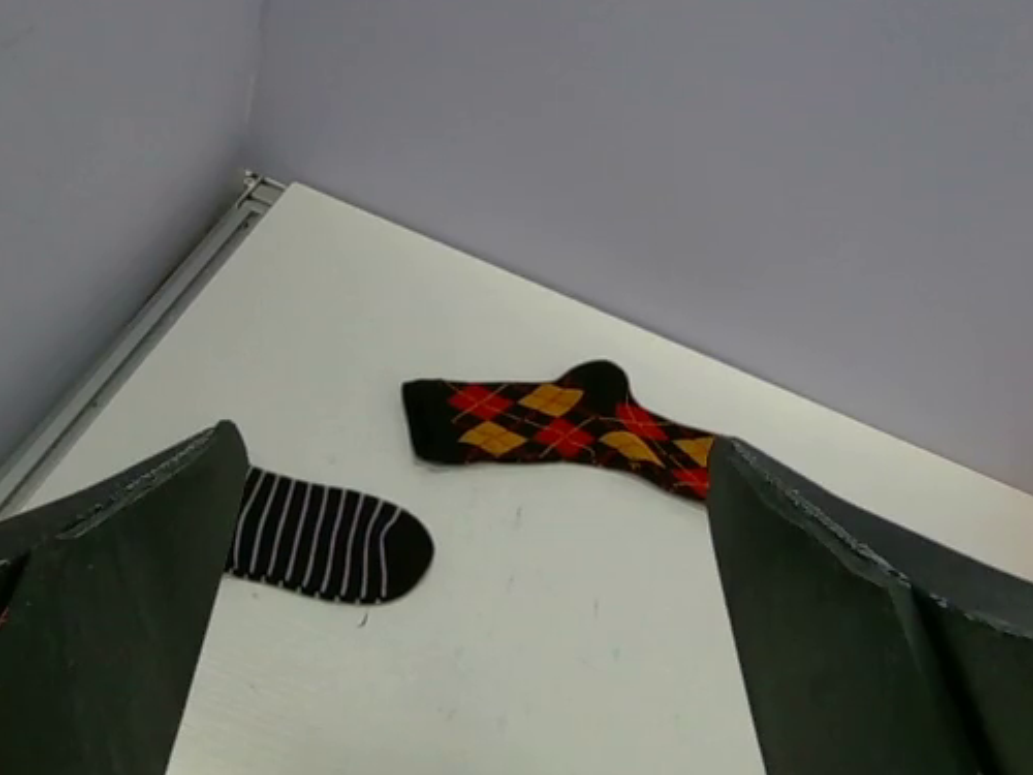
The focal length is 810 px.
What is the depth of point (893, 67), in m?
0.595
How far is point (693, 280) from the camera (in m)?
0.757
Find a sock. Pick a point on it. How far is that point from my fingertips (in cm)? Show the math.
Where the fingertips would meet: pixel (472, 451), depth: about 14.9 cm
Sock: pixel (331, 544), depth: about 53.6 cm
Forward = object depth - fingertip depth = 53.6 - 14.9 = 38.7 cm
Right of the fingertips: about -10.9 cm
Down from the fingertips: about 10.8 cm
Total distance = sqrt(forward^2 + right^2 + down^2) = sqrt(38.7^2 + (-10.9)^2 + 10.8^2) = 41.6 cm
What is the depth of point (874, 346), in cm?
75.8
